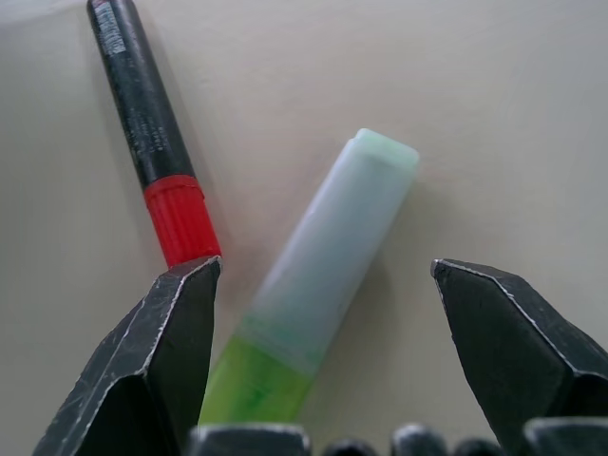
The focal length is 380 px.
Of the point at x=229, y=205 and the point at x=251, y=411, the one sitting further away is the point at x=229, y=205.
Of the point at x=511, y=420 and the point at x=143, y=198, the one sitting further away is the point at x=143, y=198.
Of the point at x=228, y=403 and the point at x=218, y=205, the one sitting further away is the point at x=218, y=205.
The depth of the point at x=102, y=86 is 153 millimetres.
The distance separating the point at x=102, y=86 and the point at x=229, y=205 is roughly 78 millimetres.
